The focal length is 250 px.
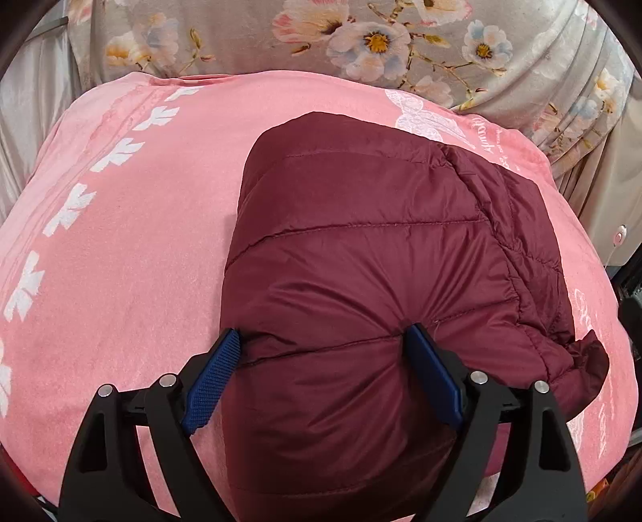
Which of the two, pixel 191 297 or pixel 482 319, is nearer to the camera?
pixel 482 319

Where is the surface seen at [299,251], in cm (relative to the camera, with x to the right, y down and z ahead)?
(-1.0, -0.4, 11.5)

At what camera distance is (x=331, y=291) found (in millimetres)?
107

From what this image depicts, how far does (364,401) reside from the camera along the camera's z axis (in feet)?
0.285

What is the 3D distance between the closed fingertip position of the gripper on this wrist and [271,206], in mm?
70

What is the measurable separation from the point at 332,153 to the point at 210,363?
13.4 centimetres

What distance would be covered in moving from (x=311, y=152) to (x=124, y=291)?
0.203 m

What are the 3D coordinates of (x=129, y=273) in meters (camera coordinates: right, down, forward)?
(-0.185, 0.012, 0.186)

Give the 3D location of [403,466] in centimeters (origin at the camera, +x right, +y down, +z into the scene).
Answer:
(3.4, 8.5, 7.2)

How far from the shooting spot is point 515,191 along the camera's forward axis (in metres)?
0.147

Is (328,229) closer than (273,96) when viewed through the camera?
Yes

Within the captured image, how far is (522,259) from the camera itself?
12.0 cm

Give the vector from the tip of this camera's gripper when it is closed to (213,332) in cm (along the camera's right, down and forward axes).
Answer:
(-8.2, 2.0, 4.0)

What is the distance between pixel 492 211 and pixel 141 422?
213 millimetres

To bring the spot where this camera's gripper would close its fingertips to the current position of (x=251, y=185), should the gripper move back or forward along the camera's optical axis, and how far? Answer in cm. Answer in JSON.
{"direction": "forward", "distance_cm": 2.6}

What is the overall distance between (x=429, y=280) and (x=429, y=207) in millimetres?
46

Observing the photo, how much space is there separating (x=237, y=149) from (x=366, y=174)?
10.64 inches

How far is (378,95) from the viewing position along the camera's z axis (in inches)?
20.35

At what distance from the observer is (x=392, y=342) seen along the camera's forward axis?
4.02 inches

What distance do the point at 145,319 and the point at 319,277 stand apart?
0.532 ft

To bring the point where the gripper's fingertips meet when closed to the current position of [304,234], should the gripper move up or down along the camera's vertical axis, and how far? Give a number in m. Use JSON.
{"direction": "up", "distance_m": 0.048}

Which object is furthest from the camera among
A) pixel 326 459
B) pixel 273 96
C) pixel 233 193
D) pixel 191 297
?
pixel 273 96

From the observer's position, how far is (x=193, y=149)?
1.068ft

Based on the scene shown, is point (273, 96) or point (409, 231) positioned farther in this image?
point (273, 96)

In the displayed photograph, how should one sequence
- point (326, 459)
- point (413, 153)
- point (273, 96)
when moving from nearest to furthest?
point (326, 459) → point (413, 153) → point (273, 96)

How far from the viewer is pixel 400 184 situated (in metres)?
0.138

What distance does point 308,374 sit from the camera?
0.092 metres
